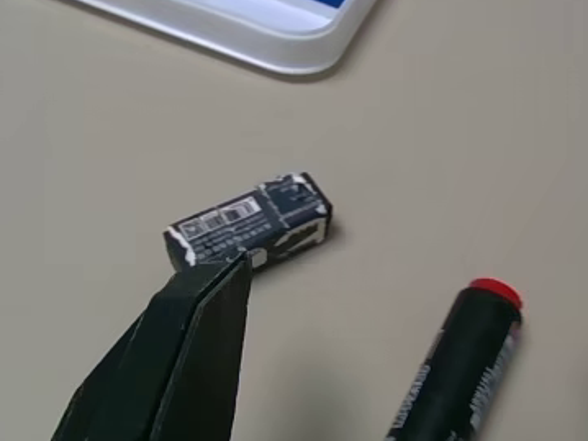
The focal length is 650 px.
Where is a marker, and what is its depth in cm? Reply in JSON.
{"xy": [443, 410], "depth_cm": 14.7}
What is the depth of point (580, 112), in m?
0.231
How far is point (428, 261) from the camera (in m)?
0.186
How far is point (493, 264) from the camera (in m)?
0.189
